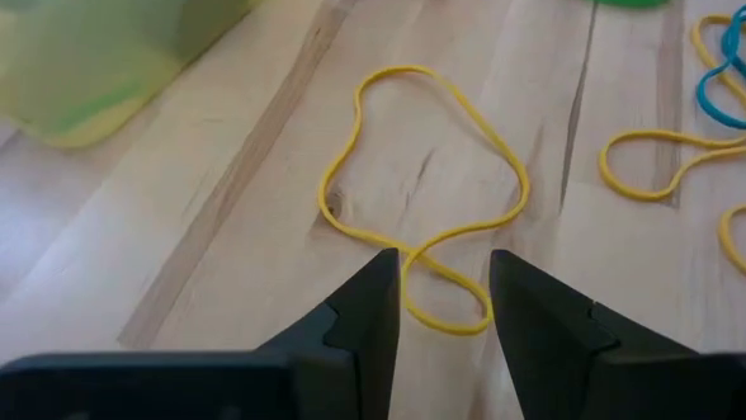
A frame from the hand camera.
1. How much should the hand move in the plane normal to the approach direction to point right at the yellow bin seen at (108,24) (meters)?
0.123 m left / 0.064 m up
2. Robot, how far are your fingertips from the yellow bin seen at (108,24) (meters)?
0.153 m
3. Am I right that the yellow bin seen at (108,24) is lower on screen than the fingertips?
no
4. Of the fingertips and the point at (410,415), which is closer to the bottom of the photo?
the point at (410,415)
